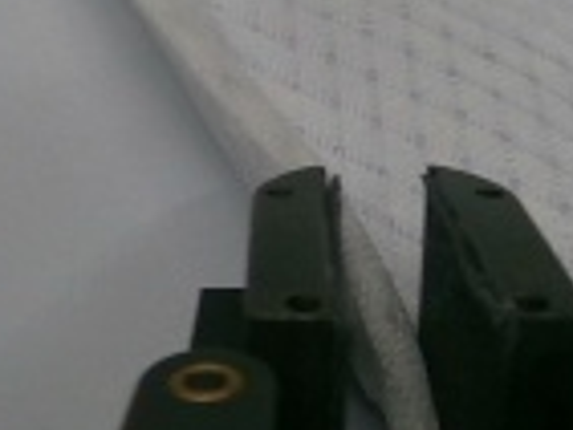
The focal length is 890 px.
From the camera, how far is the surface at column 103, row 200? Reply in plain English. The camera depth at the surface at column 103, row 200 is 0.121m.
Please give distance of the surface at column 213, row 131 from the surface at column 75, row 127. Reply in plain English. Going straight from the surface at column 213, row 131 to the surface at column 75, row 127 covers 0.023m.
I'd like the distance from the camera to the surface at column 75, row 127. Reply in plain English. Looking through the camera, the surface at column 75, row 127 is about 0.127m away.
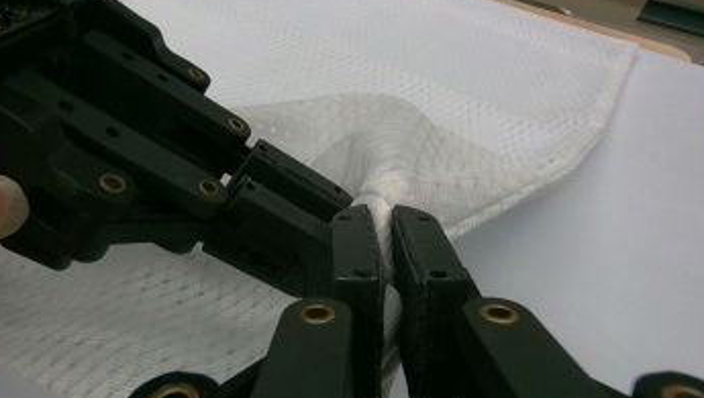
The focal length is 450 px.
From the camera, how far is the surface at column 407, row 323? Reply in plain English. The camera depth at the surface at column 407, row 323 is 0.080m.
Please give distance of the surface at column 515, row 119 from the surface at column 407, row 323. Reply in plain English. Going straight from the surface at column 515, row 119 to the surface at column 407, row 323 covers 0.241m.
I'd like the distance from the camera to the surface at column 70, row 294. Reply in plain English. Looking through the camera, the surface at column 70, row 294 is about 0.163m away.
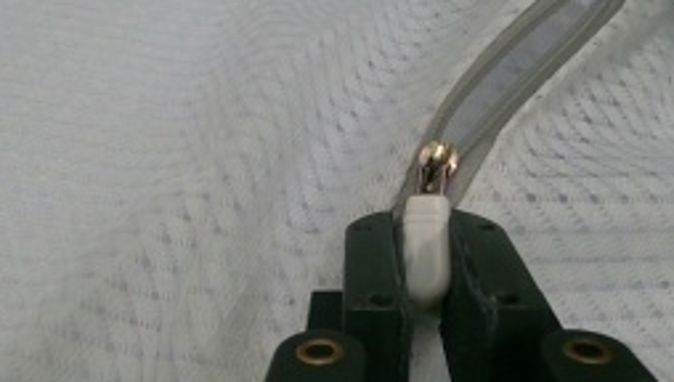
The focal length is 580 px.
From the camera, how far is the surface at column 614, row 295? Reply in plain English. The camera depth at the surface at column 614, row 295 is 0.136m.
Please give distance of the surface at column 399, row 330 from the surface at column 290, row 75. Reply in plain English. Going straight from the surface at column 399, row 330 to the surface at column 290, row 75 covers 0.119m.
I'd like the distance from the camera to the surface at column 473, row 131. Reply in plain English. Looking through the camera, the surface at column 473, row 131 is about 0.134m away.
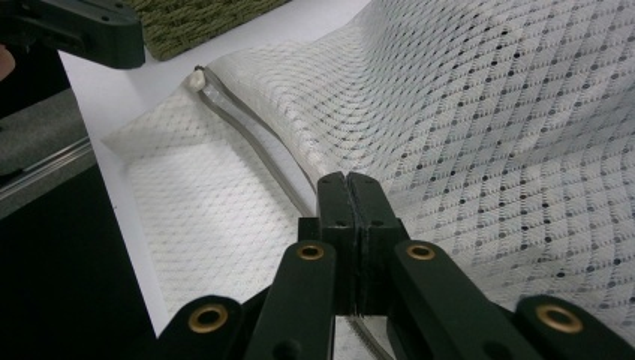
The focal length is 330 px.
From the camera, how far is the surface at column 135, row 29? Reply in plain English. The camera depth at the surface at column 135, row 29 is 0.136m.
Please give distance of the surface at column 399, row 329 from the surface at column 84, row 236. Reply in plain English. Going straight from the surface at column 399, row 329 to the surface at column 84, row 236 covers 0.346m.
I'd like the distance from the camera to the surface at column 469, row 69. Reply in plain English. Looking through the camera, the surface at column 469, row 69 is about 0.147m away.
